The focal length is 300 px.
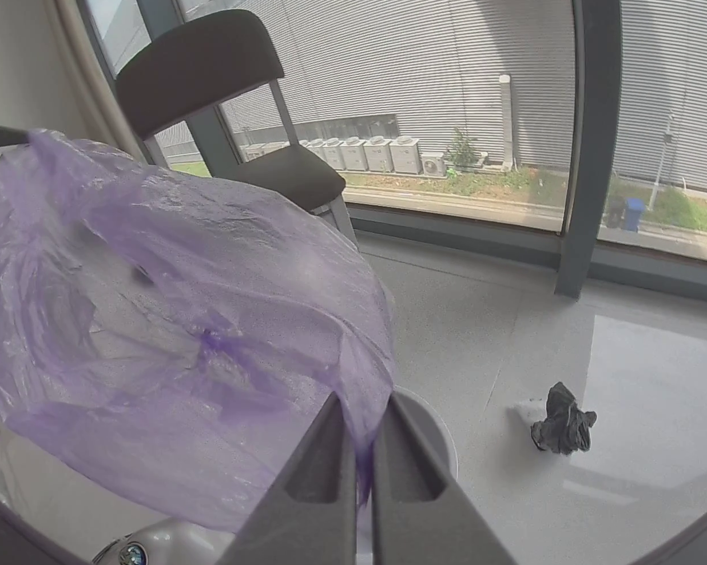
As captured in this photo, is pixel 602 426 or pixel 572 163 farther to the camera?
pixel 572 163

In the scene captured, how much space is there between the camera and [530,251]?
71.4cm

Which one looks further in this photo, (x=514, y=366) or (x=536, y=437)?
(x=514, y=366)

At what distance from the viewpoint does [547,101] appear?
1.644ft

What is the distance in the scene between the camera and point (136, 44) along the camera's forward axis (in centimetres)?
118.2

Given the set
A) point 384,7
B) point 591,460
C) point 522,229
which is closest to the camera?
point 591,460

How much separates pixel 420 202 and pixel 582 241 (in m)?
0.519

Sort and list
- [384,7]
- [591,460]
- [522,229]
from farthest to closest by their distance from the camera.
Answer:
[522,229]
[384,7]
[591,460]

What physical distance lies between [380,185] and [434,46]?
1.614 ft

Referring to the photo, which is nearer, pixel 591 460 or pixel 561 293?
pixel 591 460

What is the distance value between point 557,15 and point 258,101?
3.490 ft

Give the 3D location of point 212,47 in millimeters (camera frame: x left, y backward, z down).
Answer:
(322, -496, -509)

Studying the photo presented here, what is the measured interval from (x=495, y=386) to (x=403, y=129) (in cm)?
70.4

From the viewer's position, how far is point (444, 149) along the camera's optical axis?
749 millimetres

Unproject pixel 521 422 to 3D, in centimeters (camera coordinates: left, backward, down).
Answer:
(-31.5, -50.2, 27.6)

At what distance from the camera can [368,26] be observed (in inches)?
23.60

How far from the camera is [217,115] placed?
1.202 metres

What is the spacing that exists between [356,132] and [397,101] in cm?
19.8

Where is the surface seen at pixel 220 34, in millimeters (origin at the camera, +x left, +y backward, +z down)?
(305, -485, -538)

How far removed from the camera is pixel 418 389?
61.9cm

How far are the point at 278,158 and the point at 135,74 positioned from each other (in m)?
0.397

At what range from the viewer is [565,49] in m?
0.399

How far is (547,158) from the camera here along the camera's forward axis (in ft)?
1.938
